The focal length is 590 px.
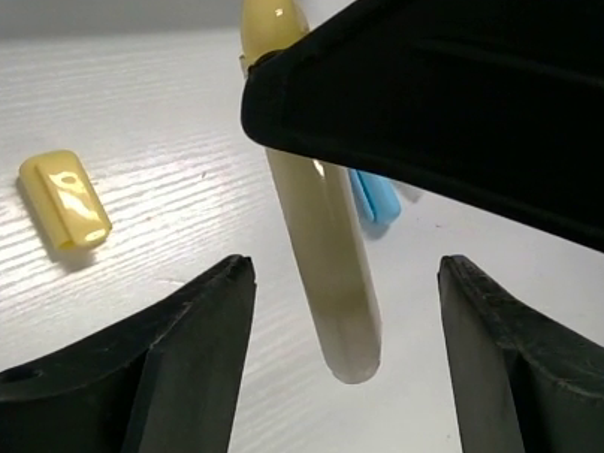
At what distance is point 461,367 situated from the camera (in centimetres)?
11.5

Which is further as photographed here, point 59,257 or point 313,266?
point 59,257

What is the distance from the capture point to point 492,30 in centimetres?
8.6

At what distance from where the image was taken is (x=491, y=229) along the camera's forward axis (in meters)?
0.377

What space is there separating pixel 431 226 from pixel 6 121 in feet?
0.751

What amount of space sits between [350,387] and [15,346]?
0.147m

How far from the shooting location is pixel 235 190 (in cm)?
30.2

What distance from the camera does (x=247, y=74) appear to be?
11.2cm

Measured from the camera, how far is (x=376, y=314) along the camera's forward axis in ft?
0.451

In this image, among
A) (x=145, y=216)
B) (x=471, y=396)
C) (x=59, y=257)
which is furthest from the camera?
(x=145, y=216)

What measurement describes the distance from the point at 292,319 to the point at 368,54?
0.209 m

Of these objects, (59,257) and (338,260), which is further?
(59,257)

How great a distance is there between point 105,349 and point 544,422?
0.205 ft

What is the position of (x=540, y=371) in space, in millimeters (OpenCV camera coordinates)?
(29, 18, 70)

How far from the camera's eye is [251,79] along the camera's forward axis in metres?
0.105

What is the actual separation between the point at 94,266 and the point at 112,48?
0.114 meters

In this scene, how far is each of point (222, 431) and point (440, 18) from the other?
0.090m

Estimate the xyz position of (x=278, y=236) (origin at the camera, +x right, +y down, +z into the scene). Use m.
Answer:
(-0.011, 0.005, 0.303)

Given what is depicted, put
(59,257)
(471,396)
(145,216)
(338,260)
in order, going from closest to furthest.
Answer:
(471,396) < (338,260) < (59,257) < (145,216)

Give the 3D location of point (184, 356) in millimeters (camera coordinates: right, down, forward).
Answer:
(-19, 21, 98)

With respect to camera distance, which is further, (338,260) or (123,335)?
(338,260)

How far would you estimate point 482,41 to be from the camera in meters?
0.087

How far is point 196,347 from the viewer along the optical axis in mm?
104
